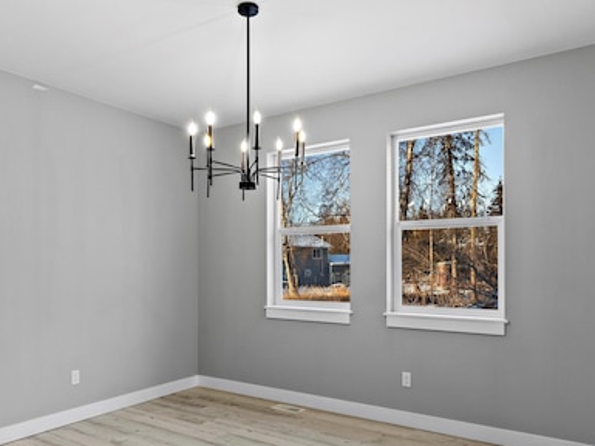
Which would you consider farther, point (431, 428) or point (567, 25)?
point (431, 428)

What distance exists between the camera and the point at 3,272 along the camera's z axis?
3666 millimetres

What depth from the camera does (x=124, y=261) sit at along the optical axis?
461cm

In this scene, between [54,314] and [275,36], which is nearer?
[275,36]

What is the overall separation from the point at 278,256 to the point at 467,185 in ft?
6.14

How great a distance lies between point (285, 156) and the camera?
4904 millimetres

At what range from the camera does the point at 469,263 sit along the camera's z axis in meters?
3.98

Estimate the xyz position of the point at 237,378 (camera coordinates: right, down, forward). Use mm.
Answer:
(-601, 1553, 5011)

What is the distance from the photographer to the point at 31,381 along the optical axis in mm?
3785

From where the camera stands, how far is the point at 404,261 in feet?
14.0

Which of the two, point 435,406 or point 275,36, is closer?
point 275,36

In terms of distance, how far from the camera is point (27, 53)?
137 inches

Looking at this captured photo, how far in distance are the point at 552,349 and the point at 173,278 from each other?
11.1 feet

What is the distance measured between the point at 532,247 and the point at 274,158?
8.02 feet

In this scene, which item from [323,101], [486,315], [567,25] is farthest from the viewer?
[323,101]

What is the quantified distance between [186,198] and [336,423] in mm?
2674

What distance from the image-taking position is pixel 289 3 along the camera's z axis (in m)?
2.90

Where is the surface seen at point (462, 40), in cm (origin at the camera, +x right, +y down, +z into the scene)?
(104, -115, 340)

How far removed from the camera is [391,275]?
4.26 m

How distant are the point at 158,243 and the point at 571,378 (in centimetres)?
361

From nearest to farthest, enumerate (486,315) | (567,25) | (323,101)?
(567,25) → (486,315) → (323,101)

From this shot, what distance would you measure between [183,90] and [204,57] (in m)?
0.69

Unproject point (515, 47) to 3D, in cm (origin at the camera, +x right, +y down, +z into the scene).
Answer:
(141, -114, 350)
